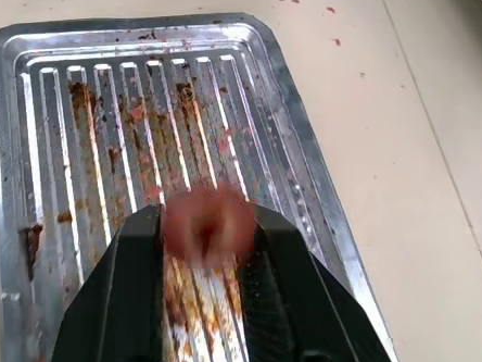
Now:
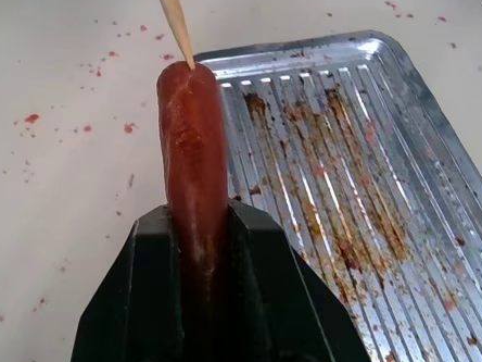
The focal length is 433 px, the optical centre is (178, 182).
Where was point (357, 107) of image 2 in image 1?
[214, 108]
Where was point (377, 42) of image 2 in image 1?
[246, 28]
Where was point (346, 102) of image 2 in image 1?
[202, 102]
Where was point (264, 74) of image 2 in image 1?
[102, 58]
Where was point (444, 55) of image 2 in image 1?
[327, 53]
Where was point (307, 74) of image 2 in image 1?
[157, 62]
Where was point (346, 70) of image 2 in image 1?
[207, 60]
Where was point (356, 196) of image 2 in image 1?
hidden
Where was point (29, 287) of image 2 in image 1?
out of view
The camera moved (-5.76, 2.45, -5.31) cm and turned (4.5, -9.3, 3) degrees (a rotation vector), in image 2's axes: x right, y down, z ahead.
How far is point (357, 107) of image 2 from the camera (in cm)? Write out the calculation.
In image 1: (214, 108)
Lens distortion: small
Corrected for the turn = (214, 108) rotated by (-4.5, 9.3, -3) degrees = (282, 138)
Parallax in x = 282 - 357 = -75 px
Pixels from centre = 282 - 178 = 104 px
Depth = (focal length * move right - pixels from centre * move ahead) / parallax = (433 * (-5.76) - 104 * (-5.31)) / (-75) = (-2494.08 - (-552.24)) / (-75) = -1941.84 / (-75) = 25.9 cm
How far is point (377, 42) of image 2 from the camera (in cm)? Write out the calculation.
In image 1: (246, 28)
Lens distortion: small
Corrected for the turn = (246, 28) rotated by (-4.5, 9.3, -3) degrees = (310, 55)
Parallax in x = 310 - 377 = -67 px
Pixels from centre = 310 - 178 = 132 px
Depth = (focal length * move right - pixels from centre * move ahead) / parallax = (433 * (-5.76) - 132 * (-5.31)) / (-67) = (-2494.08 - (-700.92)) / (-67) = -1793.16 / (-67) = 26.8 cm
